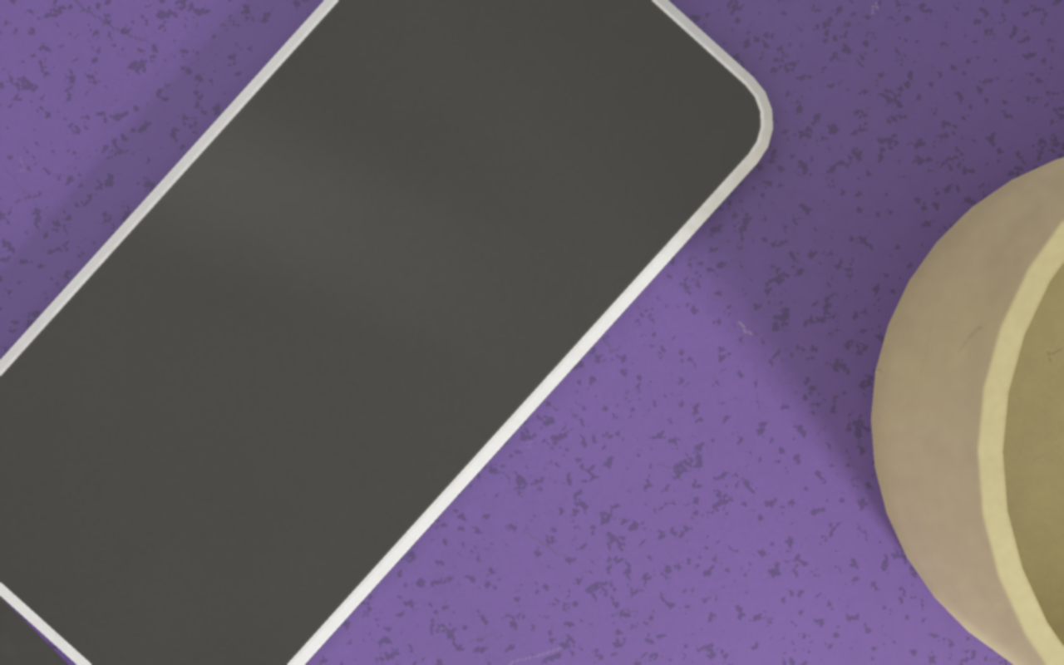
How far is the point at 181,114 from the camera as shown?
0.325 m

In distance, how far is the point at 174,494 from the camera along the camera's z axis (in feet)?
1.041

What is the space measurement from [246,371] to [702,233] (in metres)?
0.077

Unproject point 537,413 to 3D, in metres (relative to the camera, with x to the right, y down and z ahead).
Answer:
(0.001, 0.013, 0.325)

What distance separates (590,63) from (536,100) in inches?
0.41

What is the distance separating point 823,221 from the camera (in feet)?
1.066

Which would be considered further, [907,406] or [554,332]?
[554,332]

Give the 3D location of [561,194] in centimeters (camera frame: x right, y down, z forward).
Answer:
(0.5, -2.2, 31.7)

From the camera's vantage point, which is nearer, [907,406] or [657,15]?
[907,406]

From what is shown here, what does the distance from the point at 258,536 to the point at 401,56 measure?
3.14 inches

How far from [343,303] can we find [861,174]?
0.087 metres

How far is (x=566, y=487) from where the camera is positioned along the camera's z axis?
12.81 inches

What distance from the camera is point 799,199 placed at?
32.5 cm

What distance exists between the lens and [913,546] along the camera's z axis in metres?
0.312

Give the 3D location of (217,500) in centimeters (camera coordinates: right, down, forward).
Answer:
(-5.0, 2.7, 31.7)

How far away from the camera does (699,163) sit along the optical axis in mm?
317

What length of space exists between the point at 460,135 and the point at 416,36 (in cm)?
1.7

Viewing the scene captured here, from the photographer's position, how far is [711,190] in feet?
1.039

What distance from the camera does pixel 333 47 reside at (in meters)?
0.317

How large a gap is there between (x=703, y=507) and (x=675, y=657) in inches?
0.99
